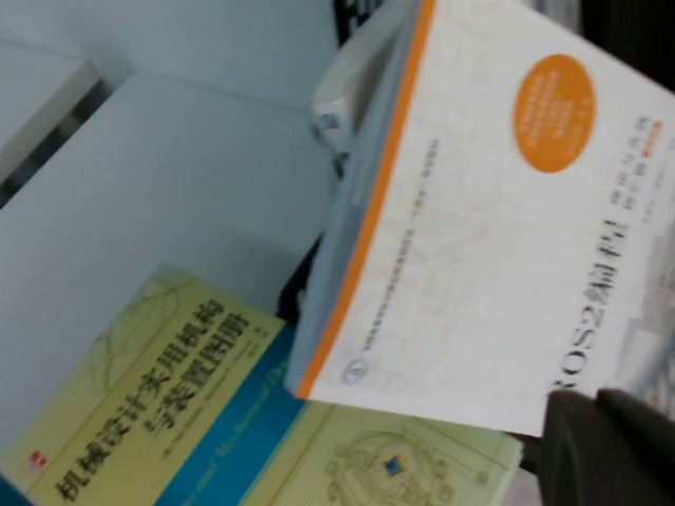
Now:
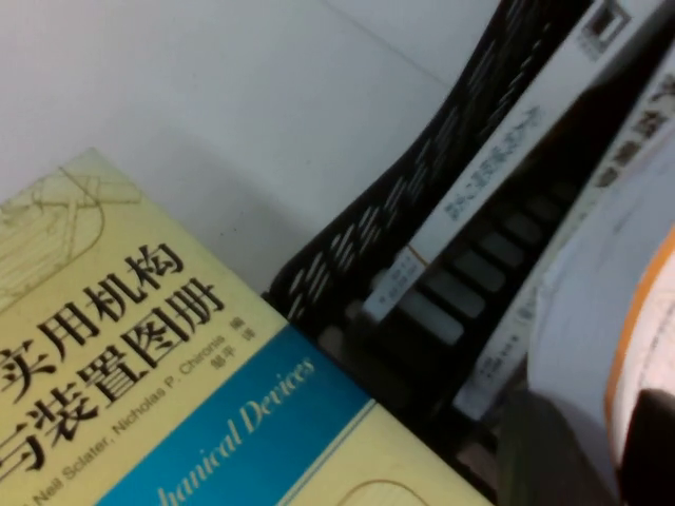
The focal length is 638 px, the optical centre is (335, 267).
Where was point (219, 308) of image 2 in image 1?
[246, 324]
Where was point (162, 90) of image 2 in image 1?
[219, 206]
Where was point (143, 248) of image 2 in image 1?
[201, 305]
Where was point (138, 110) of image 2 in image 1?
[207, 225]
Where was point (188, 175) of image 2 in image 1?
[246, 256]
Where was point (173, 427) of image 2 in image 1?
[233, 392]
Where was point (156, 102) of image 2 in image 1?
[217, 216]
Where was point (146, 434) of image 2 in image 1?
[220, 399]
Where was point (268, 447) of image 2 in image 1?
[285, 390]
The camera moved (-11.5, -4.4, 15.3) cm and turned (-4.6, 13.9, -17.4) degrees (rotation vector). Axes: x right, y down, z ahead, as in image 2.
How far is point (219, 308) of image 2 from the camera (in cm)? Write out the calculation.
Same point in image 1: (246, 324)
Lens distortion: small
Corrected for the turn = (246, 324) rotated by (4.6, -13.9, 17.4) degrees = (76, 220)
Shift in x = 76 − 219 = -143 px
Pixels from centre = 76 − 335 = -259 px
Depth = (focal length × move right − pixels from centre × move ahead) ÷ shift = (638 × (-11.5) − (-259) × 15.3) ÷ (-143) = (-7337 − (-3962.7)) ÷ (-143) = -3374.3 ÷ (-143) = 23.6 cm
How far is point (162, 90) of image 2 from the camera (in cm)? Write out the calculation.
Same point in image 1: (219, 206)
Lens distortion: small
Corrected for the turn = (219, 206) rotated by (4.6, -13.9, 17.4) degrees = (83, 88)
Shift in x = 83 − 162 = -79 px
Pixels from centre = 83 − 335 = -252 px
Depth = (focal length × move right − pixels from centre × move ahead) ÷ shift = (638 × (-11.5) − (-252) × 15.3) ÷ (-79) = (-7337 − (-3855.6)) ÷ (-79) = -3481.4 ÷ (-79) = 44.1 cm
